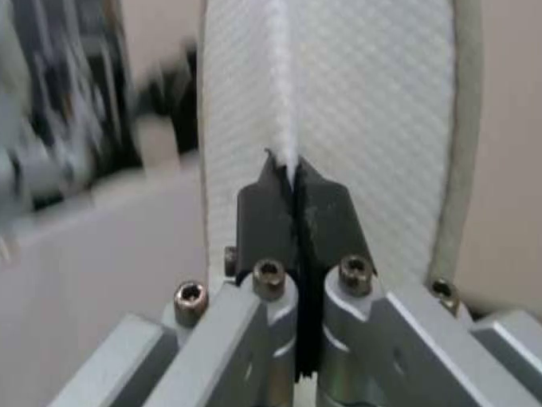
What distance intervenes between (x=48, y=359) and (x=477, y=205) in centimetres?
91.6

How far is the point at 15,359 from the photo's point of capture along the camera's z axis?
0.597 metres

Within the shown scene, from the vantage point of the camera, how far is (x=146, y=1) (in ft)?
5.614

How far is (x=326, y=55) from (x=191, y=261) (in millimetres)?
730

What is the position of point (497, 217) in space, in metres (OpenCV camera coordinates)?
(0.513, 0.022, 0.907)

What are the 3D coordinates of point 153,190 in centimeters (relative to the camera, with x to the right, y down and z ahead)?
(-23.1, -2.0, 75.2)

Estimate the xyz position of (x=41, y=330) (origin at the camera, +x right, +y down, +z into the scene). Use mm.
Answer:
(-376, 156, 623)

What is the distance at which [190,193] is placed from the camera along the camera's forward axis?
818 mm

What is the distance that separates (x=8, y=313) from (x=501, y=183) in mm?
977

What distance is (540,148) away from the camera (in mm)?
818

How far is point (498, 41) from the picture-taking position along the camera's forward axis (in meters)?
0.817

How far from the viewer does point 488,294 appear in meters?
0.961

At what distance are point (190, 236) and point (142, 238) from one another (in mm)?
114

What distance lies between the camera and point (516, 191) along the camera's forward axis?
868mm

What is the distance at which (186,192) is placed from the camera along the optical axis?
813mm

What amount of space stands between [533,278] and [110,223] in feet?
2.937

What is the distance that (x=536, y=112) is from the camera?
0.807 m
